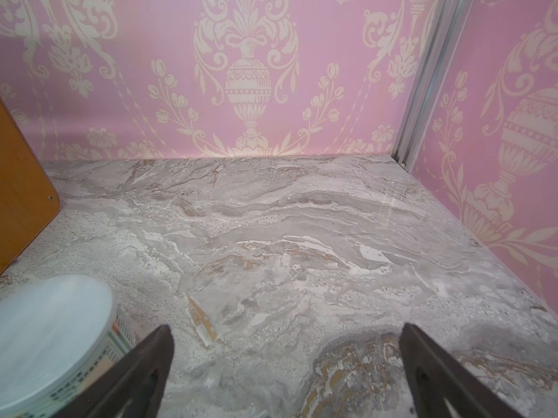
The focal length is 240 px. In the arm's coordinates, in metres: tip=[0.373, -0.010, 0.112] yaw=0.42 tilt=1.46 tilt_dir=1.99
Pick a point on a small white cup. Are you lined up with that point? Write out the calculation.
Small white cup: pixel (28, 343)
Where the gripper would land if it went straight down: below the image
Offset right in the image ~ -0.128 m
Offset up in the image ~ 0.009 m
Image right, in the arm's axes = (cos(yaw), sin(yaw)) = (cos(0.42), sin(0.42)) = (0.913, 0.408)
Image up, in the arm's axes = (-sin(yaw), cos(yaw)) = (-0.408, 0.913)
Move = offset right * image right + offset up * image up = -0.128 * (0.913, 0.408) + 0.009 * (-0.408, 0.913) = (-0.121, -0.044) m
Target = tip + move = (0.373, -0.010) + (-0.121, -0.044) = (0.252, -0.054) m
Length of the move = sqrt((-0.121)**2 + (-0.044)**2) = 0.129 m
Lined up (within 0.02 m)? 0.129 >= 0.02, so no
